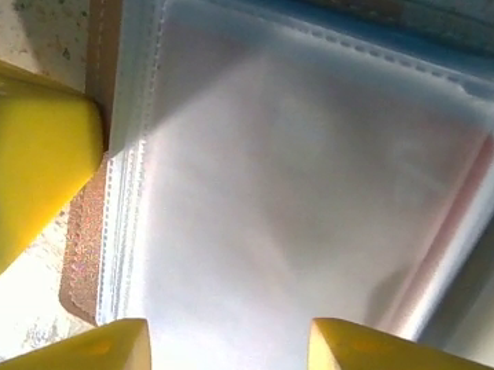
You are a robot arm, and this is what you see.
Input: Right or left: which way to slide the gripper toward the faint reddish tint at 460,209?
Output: right
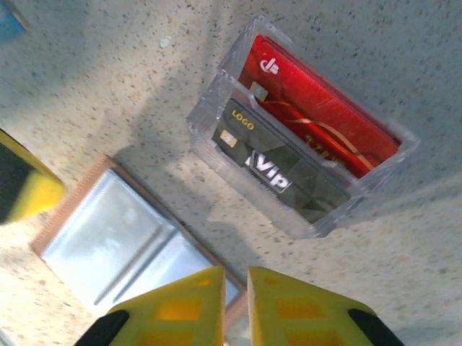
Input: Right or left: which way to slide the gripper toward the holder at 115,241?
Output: left
